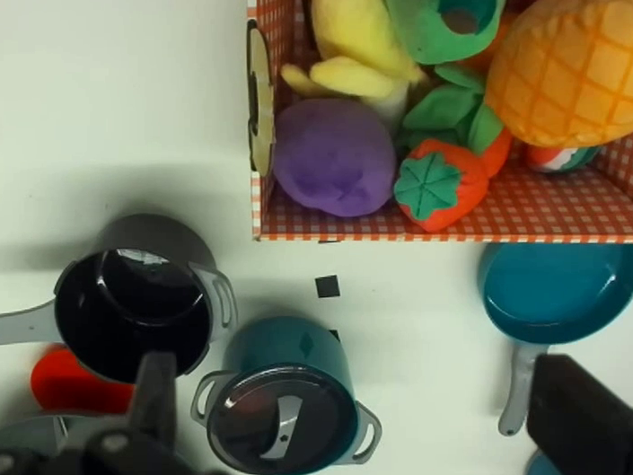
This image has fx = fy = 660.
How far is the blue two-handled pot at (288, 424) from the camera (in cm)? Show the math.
Physical size ≈ 12.1 cm
Edge pixels: (209, 442), (349, 372)
Apparent size = √((349 - 209)² + (442 - 372)²) = 157 px
Depth = focal length × physical size / apparent size = 660 × 12.1 / 157 = 50.9 cm
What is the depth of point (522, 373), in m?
0.557
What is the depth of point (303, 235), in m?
0.418
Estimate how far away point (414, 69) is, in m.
0.401
